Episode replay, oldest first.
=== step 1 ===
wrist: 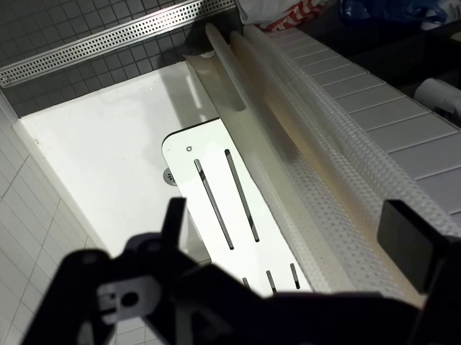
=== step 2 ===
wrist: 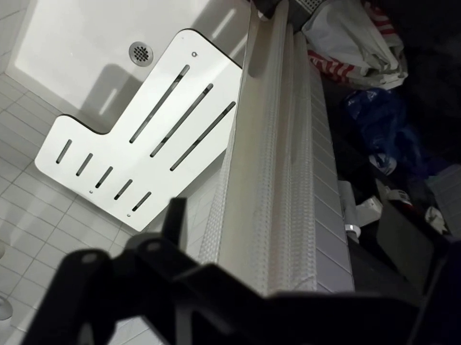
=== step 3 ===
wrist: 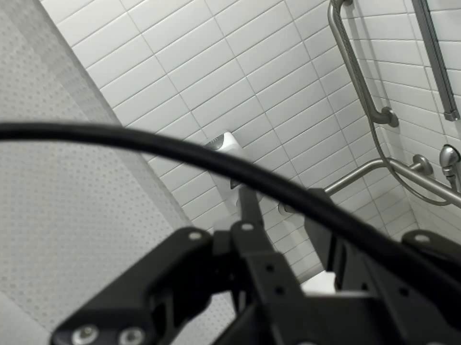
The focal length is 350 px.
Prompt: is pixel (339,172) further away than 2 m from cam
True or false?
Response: false

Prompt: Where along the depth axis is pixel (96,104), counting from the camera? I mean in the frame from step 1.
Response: About 1.470 m from the camera.

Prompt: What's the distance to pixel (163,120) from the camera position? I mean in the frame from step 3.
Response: Roughly 1.234 m.

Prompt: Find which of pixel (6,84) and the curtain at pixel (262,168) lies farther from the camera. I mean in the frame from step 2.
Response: Pixel (6,84) sits farther back.

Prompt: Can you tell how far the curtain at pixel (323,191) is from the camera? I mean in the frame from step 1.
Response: The camera is 0.488 m from the curtain at pixel (323,191).

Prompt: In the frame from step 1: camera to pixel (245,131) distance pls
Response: About 0.721 m.

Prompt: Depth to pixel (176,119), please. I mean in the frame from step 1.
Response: Pixel (176,119) sits about 1.558 m away.

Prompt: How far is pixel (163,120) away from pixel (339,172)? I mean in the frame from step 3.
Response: ~0.763 m

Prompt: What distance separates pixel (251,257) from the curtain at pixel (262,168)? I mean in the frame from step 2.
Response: About 0.184 m apart.

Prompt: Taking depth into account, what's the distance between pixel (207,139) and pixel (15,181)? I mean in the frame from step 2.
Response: The distance is about 0.842 m.

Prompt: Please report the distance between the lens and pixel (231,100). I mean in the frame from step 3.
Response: Roughly 1.258 m.

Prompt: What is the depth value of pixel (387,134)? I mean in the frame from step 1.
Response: Depth: 0.603 m.

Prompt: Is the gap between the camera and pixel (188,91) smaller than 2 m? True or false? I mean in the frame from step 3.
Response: true

